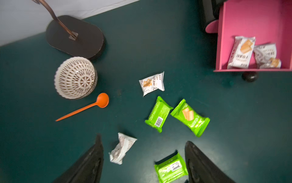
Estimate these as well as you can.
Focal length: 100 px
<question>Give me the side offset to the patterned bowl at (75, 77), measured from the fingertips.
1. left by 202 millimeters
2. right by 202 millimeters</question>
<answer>1</answer>
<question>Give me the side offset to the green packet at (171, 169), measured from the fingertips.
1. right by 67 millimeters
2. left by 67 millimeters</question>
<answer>1</answer>
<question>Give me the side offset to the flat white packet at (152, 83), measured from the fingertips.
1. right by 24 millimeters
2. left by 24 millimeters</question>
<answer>1</answer>
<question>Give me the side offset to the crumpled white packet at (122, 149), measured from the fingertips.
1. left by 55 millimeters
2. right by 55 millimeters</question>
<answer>1</answer>
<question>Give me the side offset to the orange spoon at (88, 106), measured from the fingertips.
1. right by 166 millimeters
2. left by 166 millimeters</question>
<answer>2</answer>
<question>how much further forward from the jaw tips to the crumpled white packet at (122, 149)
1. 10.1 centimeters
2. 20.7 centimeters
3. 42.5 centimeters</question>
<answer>1</answer>
